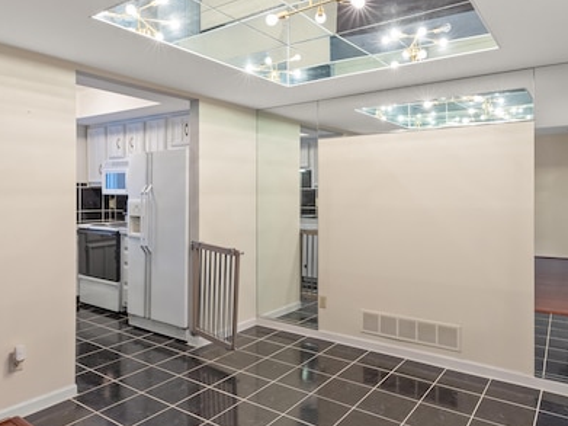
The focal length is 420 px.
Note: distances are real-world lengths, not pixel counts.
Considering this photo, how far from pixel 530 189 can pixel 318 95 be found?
1.96m

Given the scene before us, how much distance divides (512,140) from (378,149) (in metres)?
1.09

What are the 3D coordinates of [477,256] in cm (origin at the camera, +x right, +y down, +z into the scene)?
(153, 34, 328)

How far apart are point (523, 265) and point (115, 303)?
4.21 meters

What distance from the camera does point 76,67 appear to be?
3006 millimetres

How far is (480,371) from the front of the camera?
3.28 metres

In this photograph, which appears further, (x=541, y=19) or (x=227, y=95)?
(x=227, y=95)

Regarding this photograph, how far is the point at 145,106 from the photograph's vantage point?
464 cm

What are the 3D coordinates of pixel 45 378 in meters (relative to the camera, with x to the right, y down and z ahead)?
(-1.59, 1.11, 2.89)

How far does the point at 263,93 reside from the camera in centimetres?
387

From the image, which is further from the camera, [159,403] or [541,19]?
[159,403]

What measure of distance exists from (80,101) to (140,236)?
2.34m

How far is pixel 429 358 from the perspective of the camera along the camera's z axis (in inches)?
139

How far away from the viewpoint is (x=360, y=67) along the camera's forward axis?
3.18m

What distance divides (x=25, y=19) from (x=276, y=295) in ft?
11.2

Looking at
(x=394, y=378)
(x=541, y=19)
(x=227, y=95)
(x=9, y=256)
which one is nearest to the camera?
(x=541, y=19)

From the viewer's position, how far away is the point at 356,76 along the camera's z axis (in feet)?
10.8

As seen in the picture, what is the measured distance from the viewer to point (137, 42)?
2600 mm

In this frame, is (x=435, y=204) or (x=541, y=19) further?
(x=435, y=204)

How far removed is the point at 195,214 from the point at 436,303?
2303 mm

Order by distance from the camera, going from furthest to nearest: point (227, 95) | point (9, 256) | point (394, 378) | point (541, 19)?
point (227, 95) → point (394, 378) → point (9, 256) → point (541, 19)

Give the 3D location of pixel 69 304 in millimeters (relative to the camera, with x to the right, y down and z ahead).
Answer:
(-1509, 640, 3014)

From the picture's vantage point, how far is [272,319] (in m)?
4.60
